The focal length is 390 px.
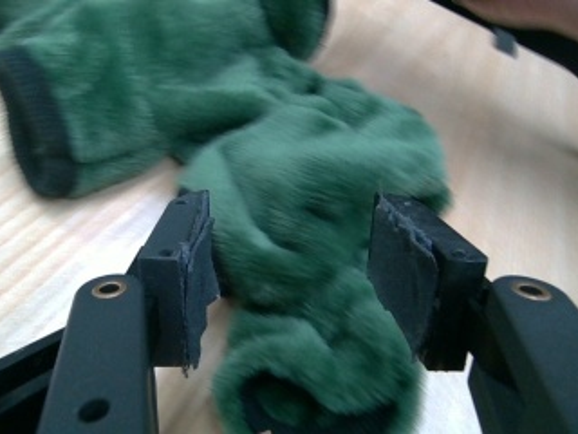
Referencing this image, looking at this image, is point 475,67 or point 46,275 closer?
point 46,275

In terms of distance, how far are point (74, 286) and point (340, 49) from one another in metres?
0.239

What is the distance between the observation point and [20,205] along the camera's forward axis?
5.26 inches

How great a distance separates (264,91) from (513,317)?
13.9 cm

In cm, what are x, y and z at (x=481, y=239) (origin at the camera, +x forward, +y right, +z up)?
(20.5, 9.5, -1.1)

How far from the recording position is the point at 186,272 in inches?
2.83

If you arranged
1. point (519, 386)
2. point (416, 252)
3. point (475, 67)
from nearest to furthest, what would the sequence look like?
1. point (519, 386)
2. point (416, 252)
3. point (475, 67)

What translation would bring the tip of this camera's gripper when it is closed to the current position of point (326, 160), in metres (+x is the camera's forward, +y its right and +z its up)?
(0.018, 0.012, 0.021)

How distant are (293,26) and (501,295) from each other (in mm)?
172

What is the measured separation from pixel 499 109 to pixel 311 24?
0.178 m

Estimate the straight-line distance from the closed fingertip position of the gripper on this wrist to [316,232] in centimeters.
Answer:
1.8

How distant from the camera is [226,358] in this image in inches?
4.02

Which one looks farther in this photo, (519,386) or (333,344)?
(333,344)

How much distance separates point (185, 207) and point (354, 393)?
0.064m

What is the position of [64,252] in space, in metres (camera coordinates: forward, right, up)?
(0.129, -0.078, -0.012)

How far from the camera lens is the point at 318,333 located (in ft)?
0.381

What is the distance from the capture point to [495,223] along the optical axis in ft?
0.713

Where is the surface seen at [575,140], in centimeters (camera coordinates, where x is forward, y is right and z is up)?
(31.0, 21.1, 5.7)

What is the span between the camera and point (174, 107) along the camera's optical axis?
0.542ft

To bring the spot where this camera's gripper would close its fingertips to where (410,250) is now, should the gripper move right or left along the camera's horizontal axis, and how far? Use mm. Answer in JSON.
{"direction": "right", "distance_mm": 26}

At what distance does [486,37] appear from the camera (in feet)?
1.299

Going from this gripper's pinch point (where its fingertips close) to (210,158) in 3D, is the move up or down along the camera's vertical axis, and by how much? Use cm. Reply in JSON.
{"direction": "up", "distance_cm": 2.5}

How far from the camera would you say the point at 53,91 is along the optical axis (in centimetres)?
13.2

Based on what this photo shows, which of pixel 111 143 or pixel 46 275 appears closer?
pixel 46 275

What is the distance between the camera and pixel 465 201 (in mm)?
220

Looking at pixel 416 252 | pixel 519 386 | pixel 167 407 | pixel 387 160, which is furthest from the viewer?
pixel 387 160

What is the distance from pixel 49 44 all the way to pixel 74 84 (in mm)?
16
